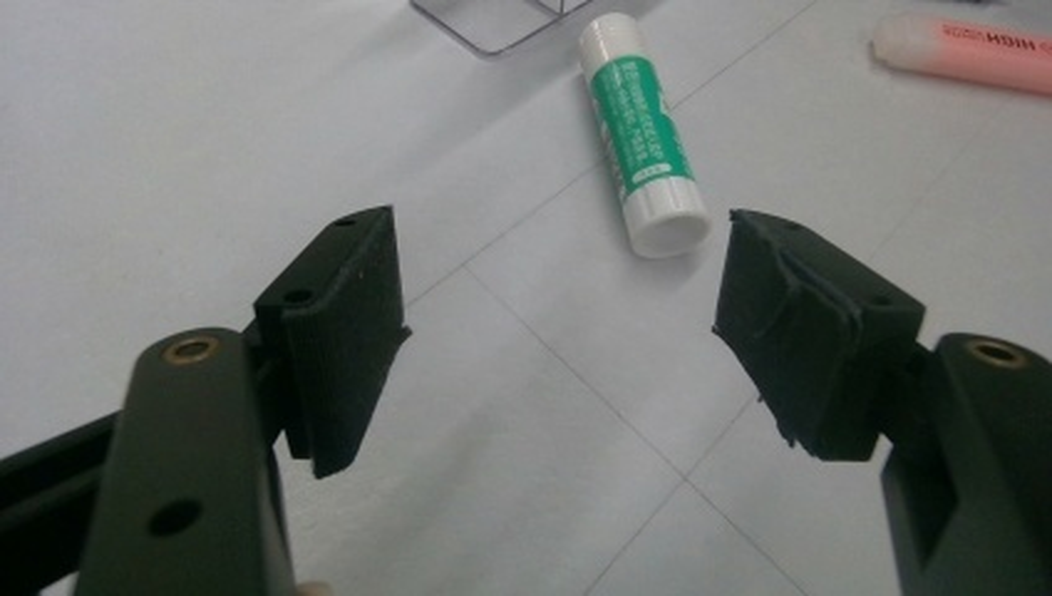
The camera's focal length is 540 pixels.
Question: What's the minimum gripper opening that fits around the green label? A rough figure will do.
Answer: About 2 centimeters across.

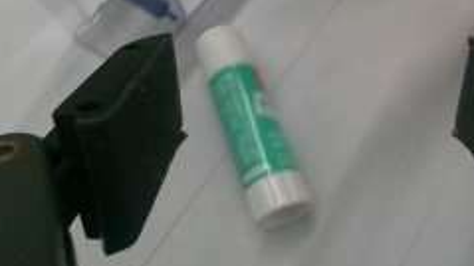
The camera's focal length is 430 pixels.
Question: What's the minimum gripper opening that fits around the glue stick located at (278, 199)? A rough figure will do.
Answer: About 2 centimeters across.

